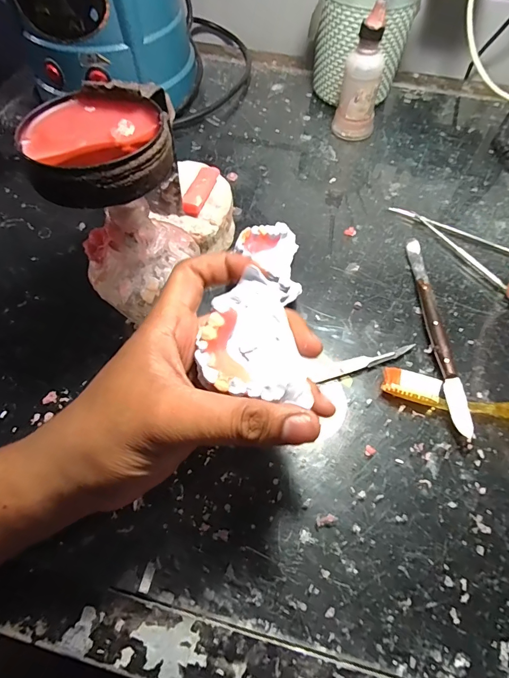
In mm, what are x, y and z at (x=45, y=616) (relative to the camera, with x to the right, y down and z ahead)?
(-112, 148, 211)

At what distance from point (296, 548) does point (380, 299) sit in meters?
0.192

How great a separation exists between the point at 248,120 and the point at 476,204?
0.254 meters

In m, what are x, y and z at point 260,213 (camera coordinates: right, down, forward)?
(0.005, -0.116, 0.363)

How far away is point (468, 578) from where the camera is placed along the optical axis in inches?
8.65

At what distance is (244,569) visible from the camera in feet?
0.724

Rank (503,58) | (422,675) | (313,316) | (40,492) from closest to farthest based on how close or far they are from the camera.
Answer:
1. (40,492)
2. (422,675)
3. (313,316)
4. (503,58)

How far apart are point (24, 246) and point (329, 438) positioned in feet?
0.974

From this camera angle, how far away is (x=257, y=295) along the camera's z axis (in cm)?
20.0

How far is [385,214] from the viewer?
0.364 m

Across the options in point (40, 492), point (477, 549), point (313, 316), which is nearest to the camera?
point (40, 492)

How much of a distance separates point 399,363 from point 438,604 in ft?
0.482

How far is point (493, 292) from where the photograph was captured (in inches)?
12.64

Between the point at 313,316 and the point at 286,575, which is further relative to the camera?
the point at 313,316

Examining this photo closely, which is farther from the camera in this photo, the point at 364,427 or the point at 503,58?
the point at 503,58

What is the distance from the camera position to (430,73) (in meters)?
0.498

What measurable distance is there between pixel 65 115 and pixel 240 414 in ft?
0.611

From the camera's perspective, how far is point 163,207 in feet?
1.005

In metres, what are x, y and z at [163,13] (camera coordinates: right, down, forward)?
(-0.085, -0.306, 0.370)

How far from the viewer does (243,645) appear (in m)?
0.205

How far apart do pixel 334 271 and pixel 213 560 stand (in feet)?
0.752

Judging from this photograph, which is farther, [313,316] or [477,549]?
[313,316]

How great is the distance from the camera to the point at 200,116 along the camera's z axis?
43.4 cm
